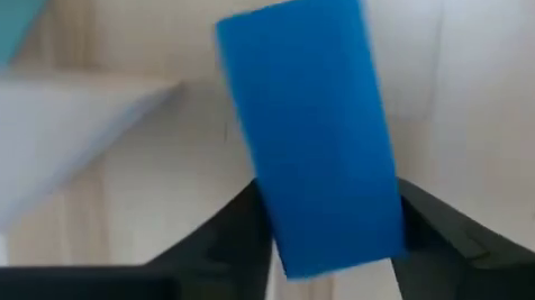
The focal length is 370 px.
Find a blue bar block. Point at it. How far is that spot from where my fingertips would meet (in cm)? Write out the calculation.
Where the fingertips would meet: pixel (326, 194), depth: about 10.9 cm
Blue bar block: pixel (314, 128), depth: about 8.1 cm
Forward = object depth - fingertip depth = 8.1 - 10.9 = -2.8 cm
Right of the fingertips: about -0.5 cm
Down from the fingertips: about -1.9 cm
Total distance = sqrt(forward^2 + right^2 + down^2) = sqrt((-2.8)^2 + (-0.5)^2 + (-1.9)^2) = 3.4 cm
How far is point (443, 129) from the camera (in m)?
0.10
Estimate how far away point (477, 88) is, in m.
0.10
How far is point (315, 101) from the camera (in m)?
0.08
